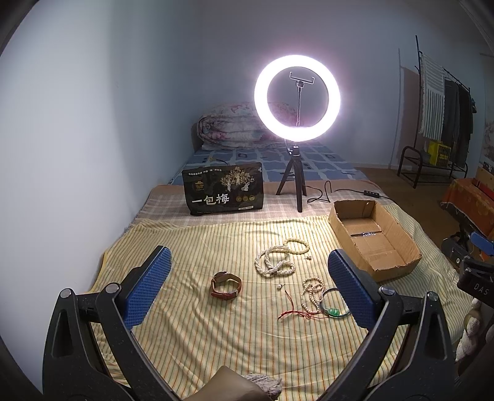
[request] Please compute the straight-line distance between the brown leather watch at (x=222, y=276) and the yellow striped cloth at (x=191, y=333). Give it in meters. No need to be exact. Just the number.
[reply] 0.13
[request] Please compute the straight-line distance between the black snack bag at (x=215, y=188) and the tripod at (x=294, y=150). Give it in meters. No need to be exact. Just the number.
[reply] 0.27
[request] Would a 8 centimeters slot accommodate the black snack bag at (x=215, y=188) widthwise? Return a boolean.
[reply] False
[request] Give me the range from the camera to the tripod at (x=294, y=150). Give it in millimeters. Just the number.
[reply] 567
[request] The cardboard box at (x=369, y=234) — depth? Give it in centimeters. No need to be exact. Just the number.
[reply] 45
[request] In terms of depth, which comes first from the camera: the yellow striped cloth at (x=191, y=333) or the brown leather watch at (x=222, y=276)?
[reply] yellow striped cloth
